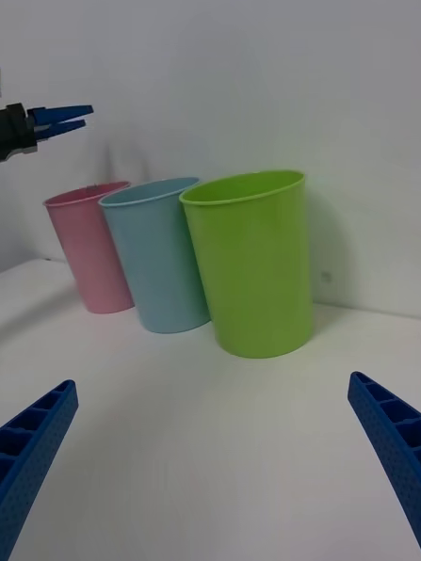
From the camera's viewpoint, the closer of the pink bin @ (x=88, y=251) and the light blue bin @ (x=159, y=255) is the light blue bin.
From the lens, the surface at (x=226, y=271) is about 46.2 cm away.
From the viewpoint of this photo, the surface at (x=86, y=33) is 66.2 cm away.
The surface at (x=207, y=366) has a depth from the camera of 51.7 cm.
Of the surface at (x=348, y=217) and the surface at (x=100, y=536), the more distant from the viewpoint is the surface at (x=348, y=217).
